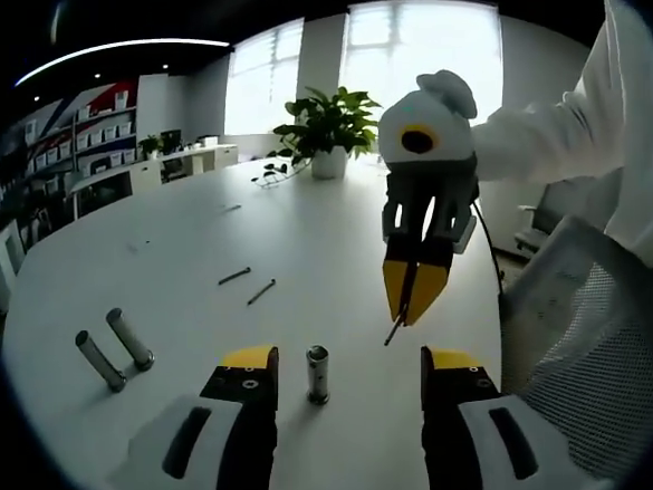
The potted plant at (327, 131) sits 0.76 m from the camera.
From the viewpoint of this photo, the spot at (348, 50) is 2.07 m away.
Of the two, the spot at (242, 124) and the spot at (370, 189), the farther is the spot at (242, 124).
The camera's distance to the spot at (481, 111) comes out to 1.65 m.
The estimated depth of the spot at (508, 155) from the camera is 0.19 m.
